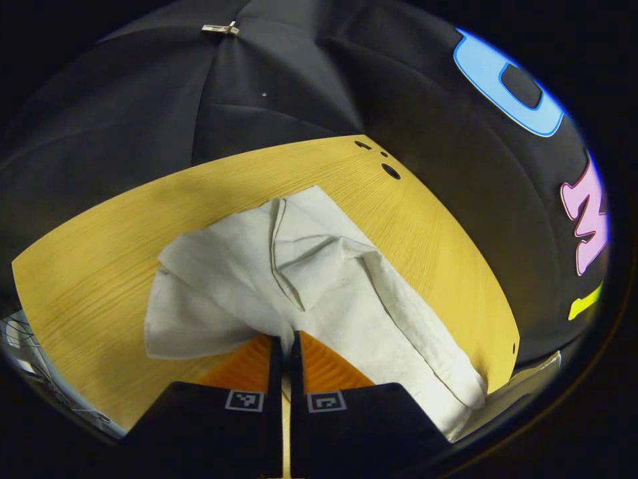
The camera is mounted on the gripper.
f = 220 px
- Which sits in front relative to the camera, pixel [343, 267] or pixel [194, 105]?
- Going with pixel [343, 267].
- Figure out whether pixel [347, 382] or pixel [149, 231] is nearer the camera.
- Pixel [347, 382] is nearer.
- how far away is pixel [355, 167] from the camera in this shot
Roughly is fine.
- Around 15 inches.
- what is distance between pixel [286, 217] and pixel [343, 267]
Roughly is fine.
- I'd say 3 inches.
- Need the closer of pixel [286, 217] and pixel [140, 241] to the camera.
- Pixel [140, 241], it seems.
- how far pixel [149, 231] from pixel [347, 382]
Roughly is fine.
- Close to 7 inches.
